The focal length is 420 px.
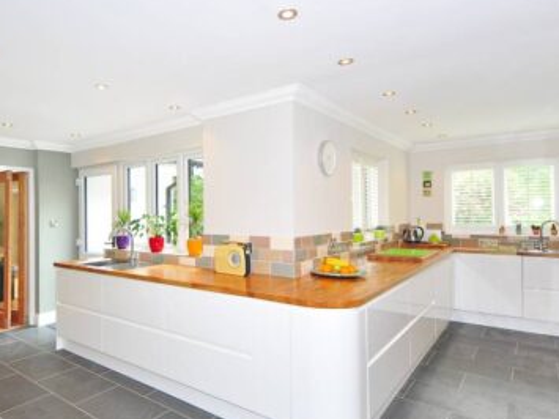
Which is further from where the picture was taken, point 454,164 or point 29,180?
point 454,164

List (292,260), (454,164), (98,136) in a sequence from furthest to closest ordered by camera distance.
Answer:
(454,164) > (98,136) > (292,260)

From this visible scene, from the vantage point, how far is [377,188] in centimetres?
509

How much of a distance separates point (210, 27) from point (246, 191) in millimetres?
1452

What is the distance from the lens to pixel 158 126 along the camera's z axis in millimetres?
4104

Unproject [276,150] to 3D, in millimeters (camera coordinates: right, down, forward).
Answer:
(-48, -437, 3160)

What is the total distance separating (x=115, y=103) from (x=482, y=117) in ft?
11.1

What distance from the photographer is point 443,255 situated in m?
4.49

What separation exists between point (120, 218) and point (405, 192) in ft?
11.8

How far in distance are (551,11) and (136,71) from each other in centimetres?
221

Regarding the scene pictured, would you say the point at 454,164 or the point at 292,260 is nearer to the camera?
the point at 292,260

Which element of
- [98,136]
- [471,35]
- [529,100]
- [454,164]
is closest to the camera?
[471,35]

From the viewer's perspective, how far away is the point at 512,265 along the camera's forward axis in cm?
478

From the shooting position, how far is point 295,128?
3.14 metres

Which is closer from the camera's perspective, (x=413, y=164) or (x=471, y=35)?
(x=471, y=35)

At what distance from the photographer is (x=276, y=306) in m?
2.33

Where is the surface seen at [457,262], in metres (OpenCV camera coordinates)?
(1.93, 0.60, 5.00)

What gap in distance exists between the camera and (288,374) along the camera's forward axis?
89.8 inches

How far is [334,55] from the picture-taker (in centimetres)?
258

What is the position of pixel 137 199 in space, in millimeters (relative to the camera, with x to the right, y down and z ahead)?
(-1666, -120, 4645)

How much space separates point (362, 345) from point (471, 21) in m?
1.70

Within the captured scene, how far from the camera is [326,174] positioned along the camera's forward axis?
11.7 ft

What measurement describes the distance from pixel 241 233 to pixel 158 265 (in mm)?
1054
